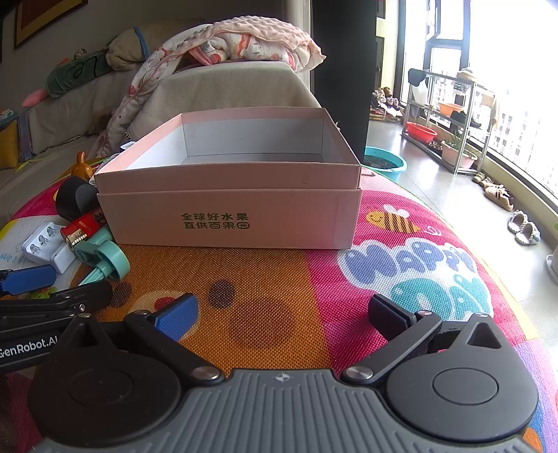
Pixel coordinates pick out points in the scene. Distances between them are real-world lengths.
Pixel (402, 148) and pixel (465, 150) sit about 0.580 m from each other.
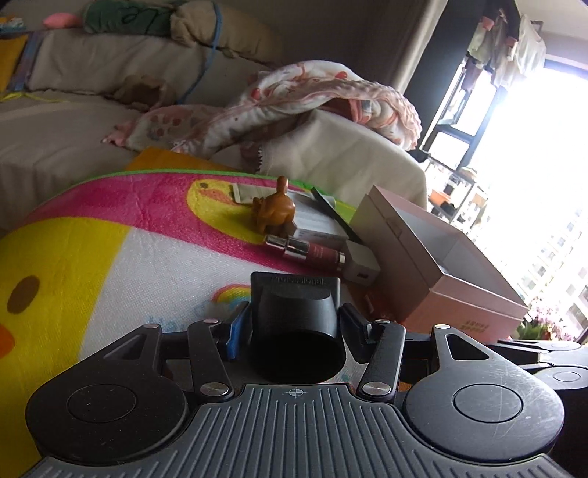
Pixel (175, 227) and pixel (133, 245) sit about 0.044 m from each other.
